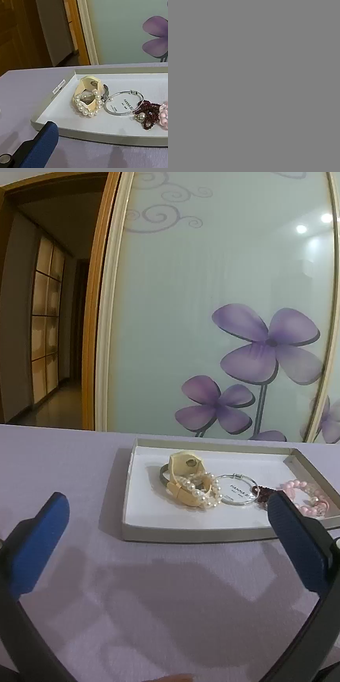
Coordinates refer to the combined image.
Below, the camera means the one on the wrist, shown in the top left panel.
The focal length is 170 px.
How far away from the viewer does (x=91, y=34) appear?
30.77 inches

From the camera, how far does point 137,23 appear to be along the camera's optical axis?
67.9 centimetres

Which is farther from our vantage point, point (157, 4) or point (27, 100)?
point (157, 4)

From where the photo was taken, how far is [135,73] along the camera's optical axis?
1.187 feet

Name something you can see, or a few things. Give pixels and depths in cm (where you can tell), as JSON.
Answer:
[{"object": "pearl bracelet", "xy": [86, 111]}, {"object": "tag", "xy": [124, 106], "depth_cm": 29.8}, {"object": "dark red bead bracelet", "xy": [148, 113]}, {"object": "shallow grey-rimmed white tray", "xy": [119, 138], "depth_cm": 21.6}, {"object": "cream bangle", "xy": [85, 87]}]

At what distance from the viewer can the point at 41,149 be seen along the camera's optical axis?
93mm

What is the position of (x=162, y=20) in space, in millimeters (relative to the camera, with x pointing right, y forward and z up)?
(323, 625, 270)

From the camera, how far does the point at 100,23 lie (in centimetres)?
74.8

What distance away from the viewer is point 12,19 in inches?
58.10

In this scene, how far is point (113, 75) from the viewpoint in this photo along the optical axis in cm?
38.5

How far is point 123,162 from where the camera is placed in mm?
205

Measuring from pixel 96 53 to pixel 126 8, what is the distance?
0.27 meters

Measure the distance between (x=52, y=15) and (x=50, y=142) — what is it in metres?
2.40

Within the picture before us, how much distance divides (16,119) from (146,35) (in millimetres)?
618

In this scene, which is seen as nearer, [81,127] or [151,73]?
[81,127]

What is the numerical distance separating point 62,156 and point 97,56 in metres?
0.66

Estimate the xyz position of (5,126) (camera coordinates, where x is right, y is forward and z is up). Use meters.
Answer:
(-0.178, 0.343, -0.094)

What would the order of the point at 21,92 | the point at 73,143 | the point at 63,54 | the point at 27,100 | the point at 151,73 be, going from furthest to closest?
the point at 63,54
the point at 21,92
the point at 27,100
the point at 151,73
the point at 73,143
